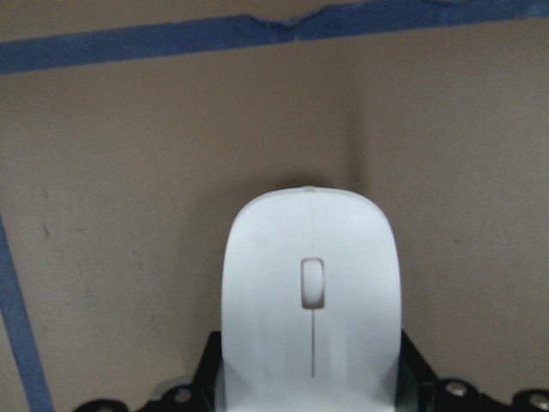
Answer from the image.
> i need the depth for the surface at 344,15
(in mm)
129 mm
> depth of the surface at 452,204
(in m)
0.145 m
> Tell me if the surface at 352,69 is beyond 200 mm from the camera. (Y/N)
N
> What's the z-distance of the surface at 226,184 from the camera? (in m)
0.143 m
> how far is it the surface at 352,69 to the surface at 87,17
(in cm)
8.9 cm
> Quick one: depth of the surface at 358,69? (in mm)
133 mm
